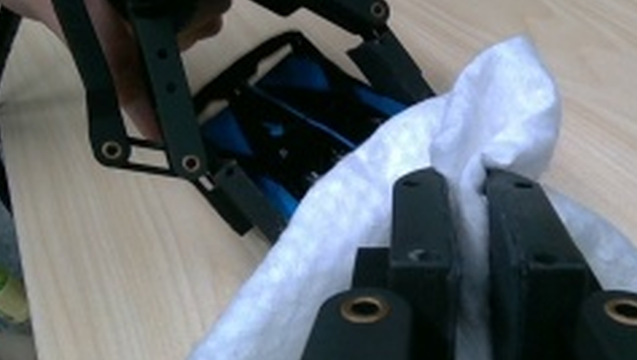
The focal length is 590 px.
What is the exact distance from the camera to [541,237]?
7.4 cm

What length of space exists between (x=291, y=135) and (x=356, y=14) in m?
0.049

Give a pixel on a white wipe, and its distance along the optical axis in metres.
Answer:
(479, 119), 0.113 metres

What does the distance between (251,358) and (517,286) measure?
4.0 cm

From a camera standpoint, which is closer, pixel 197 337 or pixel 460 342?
pixel 460 342

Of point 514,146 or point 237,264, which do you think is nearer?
point 514,146

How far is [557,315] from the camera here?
2.71 inches

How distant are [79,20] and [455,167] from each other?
12.4cm

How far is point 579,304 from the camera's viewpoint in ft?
0.220

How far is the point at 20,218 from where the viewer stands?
0.282m

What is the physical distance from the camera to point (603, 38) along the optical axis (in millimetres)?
244

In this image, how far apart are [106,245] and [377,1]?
14.7 cm

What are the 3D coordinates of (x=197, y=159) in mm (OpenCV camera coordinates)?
(-36, -6, 187)

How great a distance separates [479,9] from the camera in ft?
0.938

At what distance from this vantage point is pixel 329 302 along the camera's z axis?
0.230 feet

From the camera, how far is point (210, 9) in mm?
223

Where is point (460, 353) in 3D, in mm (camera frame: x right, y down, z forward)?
(22, 26, 86)

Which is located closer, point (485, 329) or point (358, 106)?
point (485, 329)
